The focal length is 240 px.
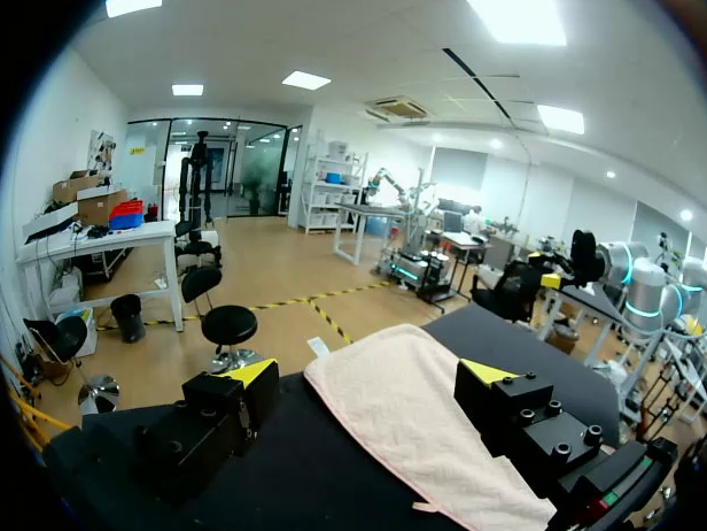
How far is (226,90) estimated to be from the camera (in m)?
2.36

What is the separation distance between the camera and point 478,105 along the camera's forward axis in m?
2.13

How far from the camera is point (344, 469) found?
0.796ft

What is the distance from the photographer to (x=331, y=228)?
412.9 centimetres

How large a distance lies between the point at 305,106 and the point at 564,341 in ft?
14.65

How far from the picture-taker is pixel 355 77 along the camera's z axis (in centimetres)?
215.2

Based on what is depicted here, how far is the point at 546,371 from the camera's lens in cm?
45.8

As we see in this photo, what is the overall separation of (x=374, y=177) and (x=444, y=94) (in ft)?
4.39

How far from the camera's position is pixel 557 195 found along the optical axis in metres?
2.72

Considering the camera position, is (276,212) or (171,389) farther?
(276,212)

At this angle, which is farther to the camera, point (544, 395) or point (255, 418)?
point (255, 418)

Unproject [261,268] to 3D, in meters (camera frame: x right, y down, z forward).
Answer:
(-0.982, 0.027, 2.459)

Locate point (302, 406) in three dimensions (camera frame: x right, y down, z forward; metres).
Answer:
(-0.085, 0.227, 0.341)

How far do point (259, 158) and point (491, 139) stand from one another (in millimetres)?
3808

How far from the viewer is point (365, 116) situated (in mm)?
3450

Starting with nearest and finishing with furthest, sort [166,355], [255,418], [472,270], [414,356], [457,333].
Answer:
[255,418] → [414,356] → [457,333] → [166,355] → [472,270]

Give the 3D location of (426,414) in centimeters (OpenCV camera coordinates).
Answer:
(12.4, 25.8, 35.2)

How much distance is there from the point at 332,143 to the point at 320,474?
384.5 centimetres

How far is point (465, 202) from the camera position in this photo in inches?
158.32

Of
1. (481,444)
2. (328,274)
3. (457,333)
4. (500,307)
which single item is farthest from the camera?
(328,274)

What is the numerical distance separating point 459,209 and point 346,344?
320.9cm

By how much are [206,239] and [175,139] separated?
7.424ft

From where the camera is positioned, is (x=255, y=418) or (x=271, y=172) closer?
(x=255, y=418)
